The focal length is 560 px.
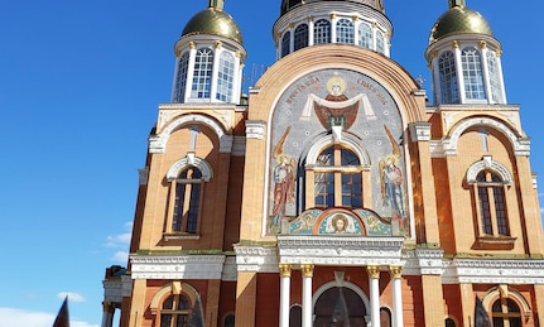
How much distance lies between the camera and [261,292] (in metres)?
20.0

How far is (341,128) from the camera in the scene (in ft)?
73.0

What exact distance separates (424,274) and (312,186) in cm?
516

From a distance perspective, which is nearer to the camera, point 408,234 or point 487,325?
point 487,325

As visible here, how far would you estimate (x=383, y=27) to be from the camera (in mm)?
28899

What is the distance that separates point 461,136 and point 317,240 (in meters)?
8.18

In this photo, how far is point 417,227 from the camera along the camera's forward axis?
20609 mm

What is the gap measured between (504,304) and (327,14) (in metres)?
15.8

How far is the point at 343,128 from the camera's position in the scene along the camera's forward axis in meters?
22.4

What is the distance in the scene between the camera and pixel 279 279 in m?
19.9

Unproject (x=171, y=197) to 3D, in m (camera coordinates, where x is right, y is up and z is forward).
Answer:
(-3.98, -1.33, 22.31)

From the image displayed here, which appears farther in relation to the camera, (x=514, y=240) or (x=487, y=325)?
(x=514, y=240)

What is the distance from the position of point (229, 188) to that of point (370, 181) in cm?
561

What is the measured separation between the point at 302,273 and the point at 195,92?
9.97m

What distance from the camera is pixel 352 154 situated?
22040mm

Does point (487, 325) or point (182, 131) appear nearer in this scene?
point (487, 325)

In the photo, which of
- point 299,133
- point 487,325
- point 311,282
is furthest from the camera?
point 299,133

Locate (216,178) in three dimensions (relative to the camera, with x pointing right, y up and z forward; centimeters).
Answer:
(-221, -59, 2243)

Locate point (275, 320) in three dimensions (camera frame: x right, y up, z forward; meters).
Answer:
(0.14, -5.40, 19.62)

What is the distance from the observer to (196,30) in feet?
84.9

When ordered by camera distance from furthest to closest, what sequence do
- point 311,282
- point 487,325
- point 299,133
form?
point 299,133 → point 311,282 → point 487,325

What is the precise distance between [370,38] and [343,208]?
1216 centimetres

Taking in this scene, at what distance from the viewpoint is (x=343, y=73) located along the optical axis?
23.5 m
